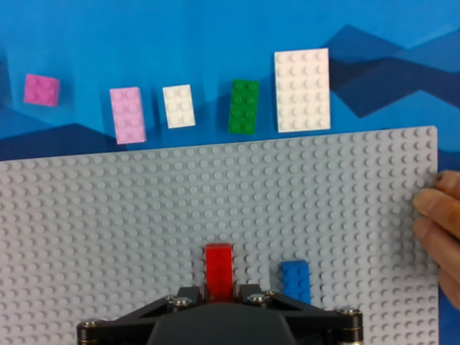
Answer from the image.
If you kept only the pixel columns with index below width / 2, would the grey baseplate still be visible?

yes

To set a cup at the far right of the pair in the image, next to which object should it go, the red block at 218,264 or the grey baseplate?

the red block

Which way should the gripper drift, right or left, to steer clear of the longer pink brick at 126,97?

right

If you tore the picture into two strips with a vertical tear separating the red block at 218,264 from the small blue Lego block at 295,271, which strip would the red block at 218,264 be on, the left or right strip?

left

